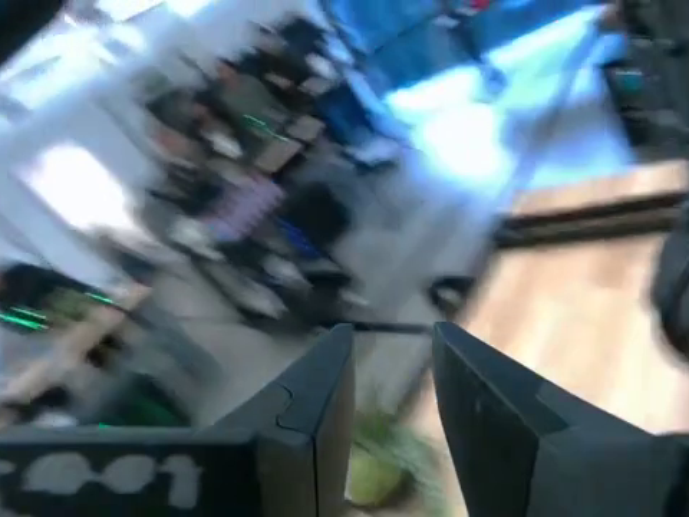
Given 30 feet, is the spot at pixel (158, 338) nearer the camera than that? yep
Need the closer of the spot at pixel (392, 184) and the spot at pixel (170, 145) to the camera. the spot at pixel (170, 145)
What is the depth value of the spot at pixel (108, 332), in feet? 9.7 feet
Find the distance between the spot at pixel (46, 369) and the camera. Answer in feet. 8.4 feet
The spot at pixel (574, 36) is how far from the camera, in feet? 13.9 feet
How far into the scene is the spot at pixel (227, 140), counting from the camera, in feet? 11.7 feet
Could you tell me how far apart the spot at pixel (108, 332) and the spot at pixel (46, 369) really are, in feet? 1.5 feet
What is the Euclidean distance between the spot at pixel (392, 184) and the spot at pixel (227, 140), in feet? 4.8 feet
